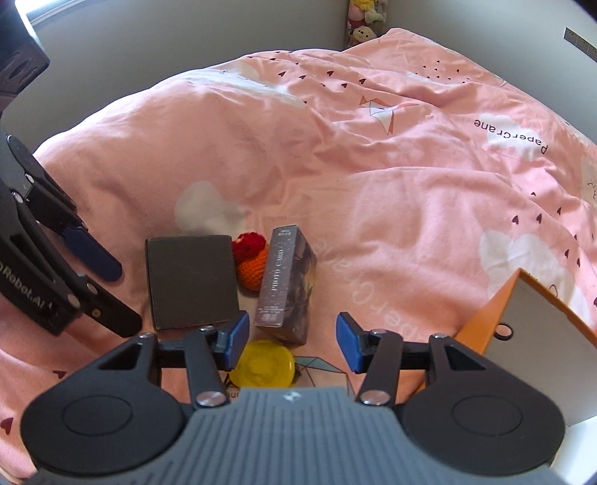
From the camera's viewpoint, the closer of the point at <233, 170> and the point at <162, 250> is the point at <162, 250>.
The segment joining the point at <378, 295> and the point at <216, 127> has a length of twenty-three centimetres.
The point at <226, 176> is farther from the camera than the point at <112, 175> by seven centimetres.
